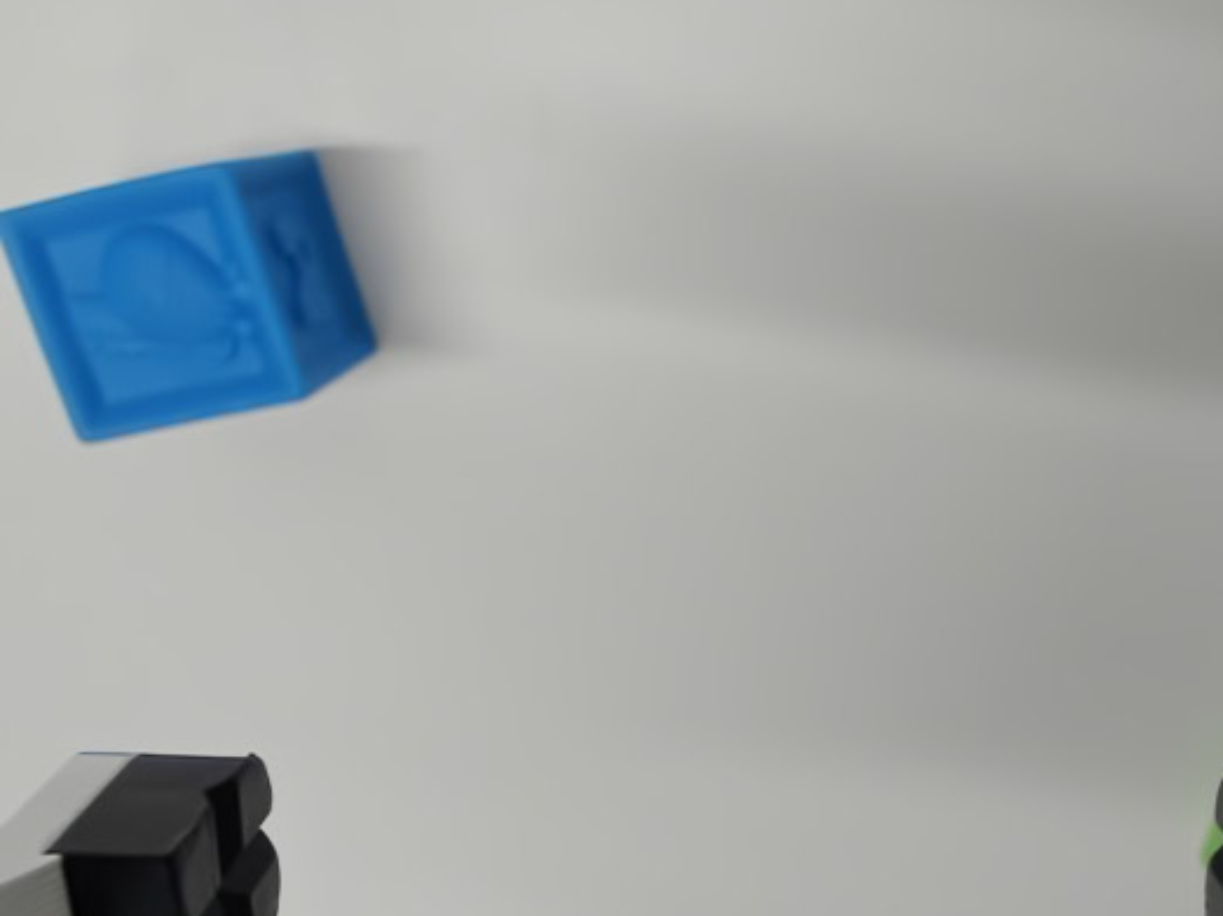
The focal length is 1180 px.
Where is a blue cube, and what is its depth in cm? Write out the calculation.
Pixel: (190, 291)
Edges: (161, 176), (218, 413)
Span in pixels = √((218 − 161)² + (413 − 176)²) = 244 px
True span ≈ 5.2 cm
Depth = focal length × true span / span in pixels = 1180 × 5.2 / 244 = 25.1 cm
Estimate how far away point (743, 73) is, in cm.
29.7
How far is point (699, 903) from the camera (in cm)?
36.8
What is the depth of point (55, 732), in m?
0.35
